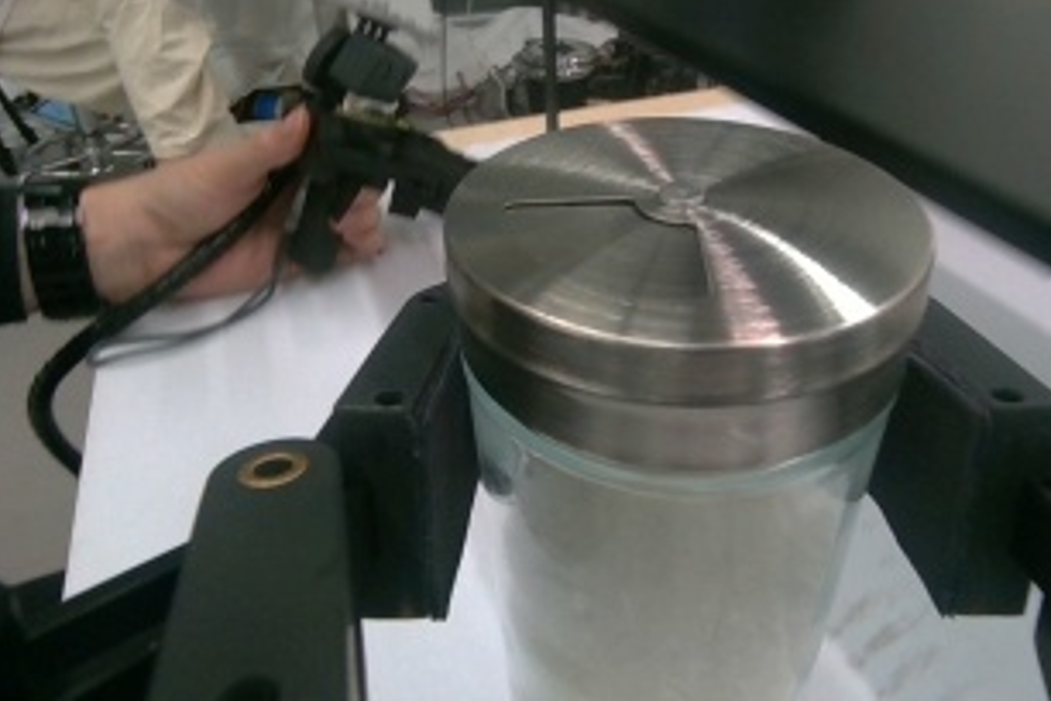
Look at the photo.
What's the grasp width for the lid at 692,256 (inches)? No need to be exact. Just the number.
2
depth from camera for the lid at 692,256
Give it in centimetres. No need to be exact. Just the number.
8
